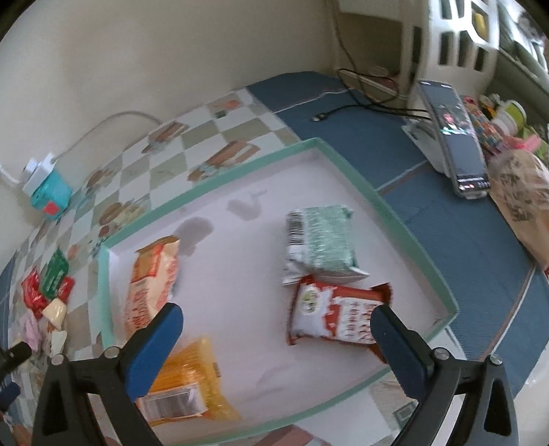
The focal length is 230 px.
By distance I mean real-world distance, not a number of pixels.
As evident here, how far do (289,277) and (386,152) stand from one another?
21.5 centimetres

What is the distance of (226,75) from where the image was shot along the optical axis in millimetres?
413

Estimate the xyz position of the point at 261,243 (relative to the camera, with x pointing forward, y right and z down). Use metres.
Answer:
(0.215, -0.012, 0.020)

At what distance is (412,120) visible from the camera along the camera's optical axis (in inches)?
10.78

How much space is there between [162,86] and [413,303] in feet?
1.776

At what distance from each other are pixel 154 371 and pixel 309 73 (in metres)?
0.586

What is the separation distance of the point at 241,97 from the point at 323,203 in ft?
1.018

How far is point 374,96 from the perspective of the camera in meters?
0.356

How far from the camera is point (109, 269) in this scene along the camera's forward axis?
8.39 inches

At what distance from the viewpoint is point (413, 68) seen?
280 millimetres

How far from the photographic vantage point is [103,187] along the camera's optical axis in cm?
34.1

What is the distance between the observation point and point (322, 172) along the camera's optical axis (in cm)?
25.2

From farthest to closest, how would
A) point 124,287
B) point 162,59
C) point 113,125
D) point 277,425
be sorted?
1. point 113,125
2. point 162,59
3. point 124,287
4. point 277,425

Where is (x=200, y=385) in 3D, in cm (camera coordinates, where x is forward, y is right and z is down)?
(12.5, -5.4, 11.6)

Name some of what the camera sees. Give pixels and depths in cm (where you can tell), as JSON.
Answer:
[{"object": "green-white packet", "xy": [320, 244], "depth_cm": 17.3}, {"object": "orange packet", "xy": [151, 285], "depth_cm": 16.6}, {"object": "bagged loaf", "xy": [524, 207]}, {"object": "stand", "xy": [427, 144], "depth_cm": 25.7}, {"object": "yellow packet", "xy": [186, 384], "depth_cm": 12.0}, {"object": "red-and-white packet", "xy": [335, 319], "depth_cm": 14.2}]

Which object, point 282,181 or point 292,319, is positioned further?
point 282,181

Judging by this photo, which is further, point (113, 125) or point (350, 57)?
point (350, 57)

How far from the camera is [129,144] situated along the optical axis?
407 mm
